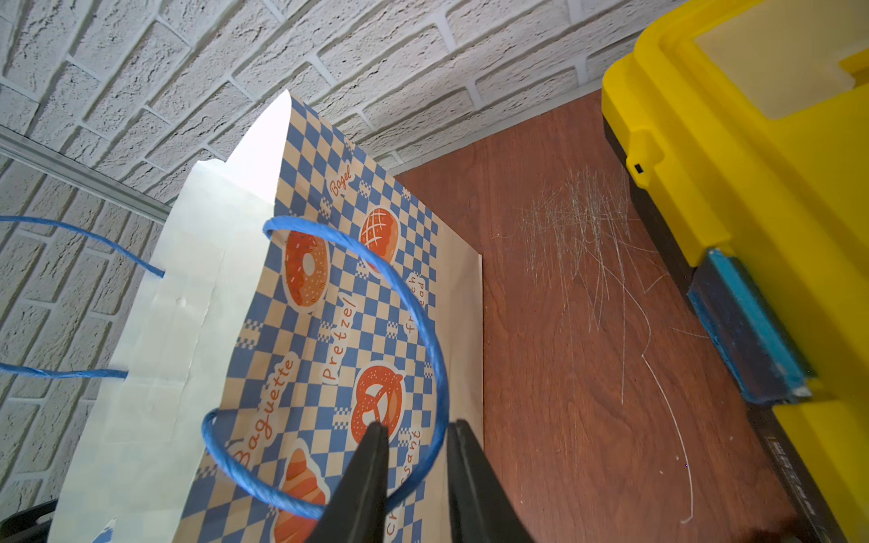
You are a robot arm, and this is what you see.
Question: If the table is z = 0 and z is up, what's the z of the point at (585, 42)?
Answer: 3.8 cm.

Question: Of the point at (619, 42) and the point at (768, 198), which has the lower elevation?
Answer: The point at (619, 42).

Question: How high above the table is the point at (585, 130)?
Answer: 0.0 cm.

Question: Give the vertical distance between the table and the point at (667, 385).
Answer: 0.0 cm.

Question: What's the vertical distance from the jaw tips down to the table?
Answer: 24.9 cm.

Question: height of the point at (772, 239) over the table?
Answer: 17.5 cm.

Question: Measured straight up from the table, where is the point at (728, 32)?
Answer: 17.3 cm.

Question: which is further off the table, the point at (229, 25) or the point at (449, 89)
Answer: The point at (229, 25).

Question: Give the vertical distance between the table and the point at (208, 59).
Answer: 27.4 cm.

